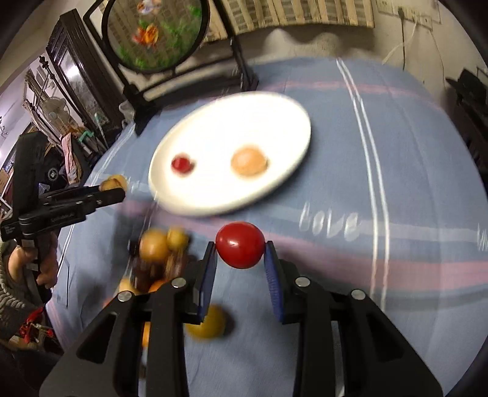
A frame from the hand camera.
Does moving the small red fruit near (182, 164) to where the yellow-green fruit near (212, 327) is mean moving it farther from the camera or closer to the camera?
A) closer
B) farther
A
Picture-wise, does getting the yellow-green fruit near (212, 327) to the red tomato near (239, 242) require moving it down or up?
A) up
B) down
A
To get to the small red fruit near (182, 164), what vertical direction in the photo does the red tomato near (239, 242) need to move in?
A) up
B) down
A
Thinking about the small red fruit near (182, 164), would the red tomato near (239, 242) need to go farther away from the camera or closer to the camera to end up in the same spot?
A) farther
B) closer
A
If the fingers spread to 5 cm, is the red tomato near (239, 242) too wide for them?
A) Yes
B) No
B
